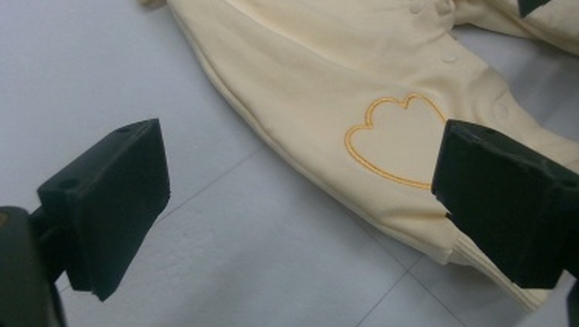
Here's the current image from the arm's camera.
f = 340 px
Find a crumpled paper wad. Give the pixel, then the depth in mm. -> The camera can't see the crumpled paper wad from here.
